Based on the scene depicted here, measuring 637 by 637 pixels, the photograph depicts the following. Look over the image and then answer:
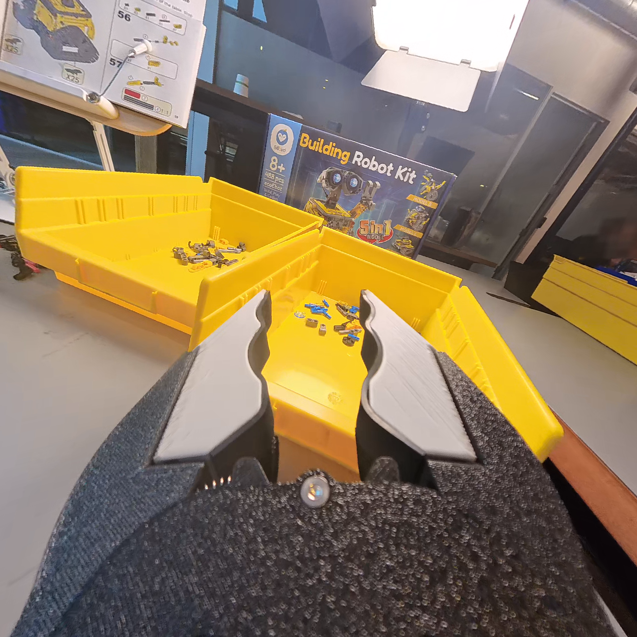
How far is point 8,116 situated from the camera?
3178mm

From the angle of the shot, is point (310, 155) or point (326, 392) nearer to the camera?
point (326, 392)

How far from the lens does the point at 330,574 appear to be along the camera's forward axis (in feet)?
0.137

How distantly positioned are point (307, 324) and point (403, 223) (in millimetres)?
245

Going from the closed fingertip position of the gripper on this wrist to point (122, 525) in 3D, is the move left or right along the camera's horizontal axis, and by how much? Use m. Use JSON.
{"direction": "left", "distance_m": 0.037}

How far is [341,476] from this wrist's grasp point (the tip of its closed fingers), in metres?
0.133

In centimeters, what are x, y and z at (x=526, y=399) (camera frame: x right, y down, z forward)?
(12.7, 4.9, 16.3)

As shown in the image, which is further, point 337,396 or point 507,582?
point 337,396

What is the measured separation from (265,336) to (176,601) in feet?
0.246

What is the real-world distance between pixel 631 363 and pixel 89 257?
0.738 metres

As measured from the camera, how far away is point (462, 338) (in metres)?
0.279

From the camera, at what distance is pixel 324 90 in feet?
9.797

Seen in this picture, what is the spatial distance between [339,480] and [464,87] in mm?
552

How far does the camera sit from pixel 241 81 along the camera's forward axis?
1.496 meters

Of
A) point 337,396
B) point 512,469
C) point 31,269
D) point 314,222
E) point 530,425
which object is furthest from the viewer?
point 314,222

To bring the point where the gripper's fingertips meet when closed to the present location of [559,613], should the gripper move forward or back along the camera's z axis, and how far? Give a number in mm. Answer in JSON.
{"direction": "back", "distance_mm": 114}

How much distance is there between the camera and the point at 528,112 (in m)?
3.188

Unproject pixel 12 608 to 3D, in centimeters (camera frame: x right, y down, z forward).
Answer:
(-12.0, 11.4, 10.5)

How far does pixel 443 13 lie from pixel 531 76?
13.366ft

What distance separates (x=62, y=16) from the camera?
0.294 m

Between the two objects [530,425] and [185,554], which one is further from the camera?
[530,425]

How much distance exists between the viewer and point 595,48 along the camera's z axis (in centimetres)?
276.2

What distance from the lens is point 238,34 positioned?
2806 millimetres

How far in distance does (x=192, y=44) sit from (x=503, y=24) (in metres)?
0.394

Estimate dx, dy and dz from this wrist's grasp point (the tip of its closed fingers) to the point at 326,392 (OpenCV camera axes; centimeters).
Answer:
(0.7, 8.4, 9.9)

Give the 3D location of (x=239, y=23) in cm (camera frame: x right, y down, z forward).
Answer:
(-82.2, -305.4, 276.6)

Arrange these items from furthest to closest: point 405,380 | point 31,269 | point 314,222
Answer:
point 314,222, point 31,269, point 405,380
